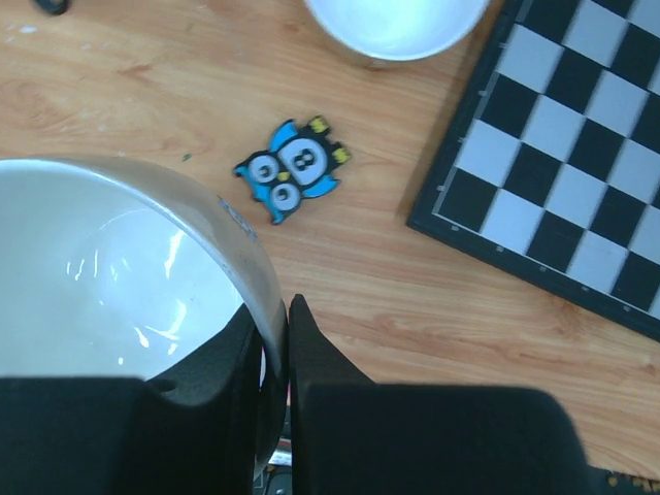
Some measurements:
Question: Need the farther of point (339, 125) and point (283, 315) from the camera.
[A] point (283, 315)
[B] point (339, 125)
Answer: [B]

Question: I'd like the distance from the camera to point (244, 136).
[A] 3.0 inches
[B] 11.9 inches
[C] 23.7 inches
[D] 6.0 inches
Answer: [B]

Question: From the camera, how far is point (380, 87)?
[A] 12.5 inches
[B] 8.0 inches
Answer: [A]

